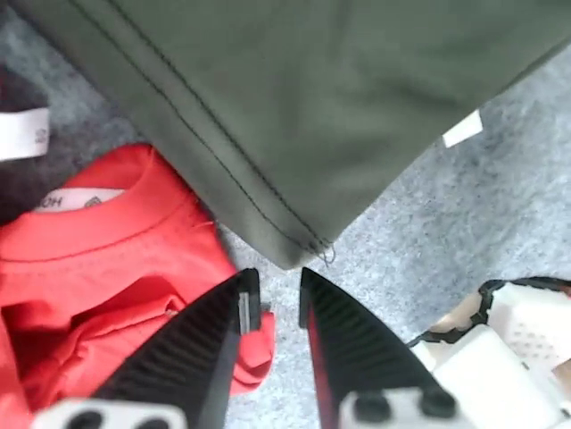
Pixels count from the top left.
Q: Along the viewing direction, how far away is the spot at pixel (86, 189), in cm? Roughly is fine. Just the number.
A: 12
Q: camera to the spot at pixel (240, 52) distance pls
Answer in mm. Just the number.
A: 124
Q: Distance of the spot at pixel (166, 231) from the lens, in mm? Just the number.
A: 120
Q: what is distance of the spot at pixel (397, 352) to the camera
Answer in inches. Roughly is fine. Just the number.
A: 4
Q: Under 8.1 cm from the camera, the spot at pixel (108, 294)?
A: Nope
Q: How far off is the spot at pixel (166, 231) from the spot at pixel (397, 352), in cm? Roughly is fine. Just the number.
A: 7
